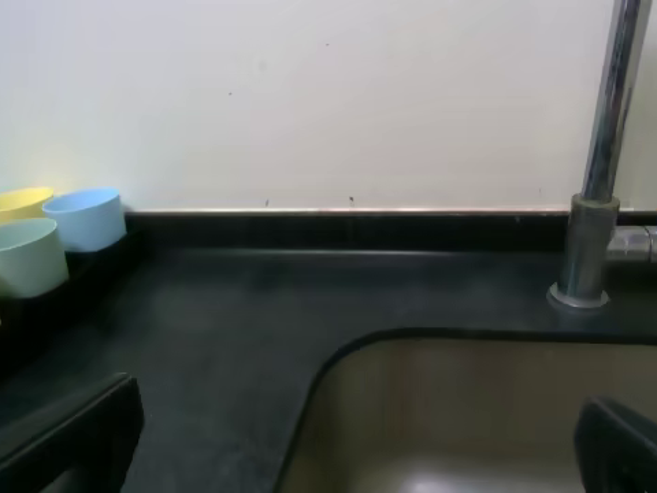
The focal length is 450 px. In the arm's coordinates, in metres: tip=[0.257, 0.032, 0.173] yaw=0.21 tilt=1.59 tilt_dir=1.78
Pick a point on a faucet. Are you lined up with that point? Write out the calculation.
Faucet: at (600, 165)
Going straight down, the gripper lands: below the picture
Gap right in the picture ≈ 0.181 m
Gap up in the picture ≈ 0.271 m
Picture right, in the arm's axes = (cos(yaw), sin(yaw)) = (cos(0.21), sin(0.21)) = (0.978, 0.208)
Picture up, in the arm's axes = (-sin(yaw), cos(yaw)) = (-0.208, 0.978)
Move = gap right * picture right + gap up * picture up = 0.181 * (0.978, 0.208) + 0.271 * (-0.208, 0.978) = (0.121, 0.303) m
New position = tip + move = (0.257, 0.032) + (0.121, 0.303) = (0.378, 0.335) m
Length of the move = sqrt(0.121^2 + 0.303^2) = 0.326 m
Lined up (within 0.02 m)? 0.326 >= 0.02, so no
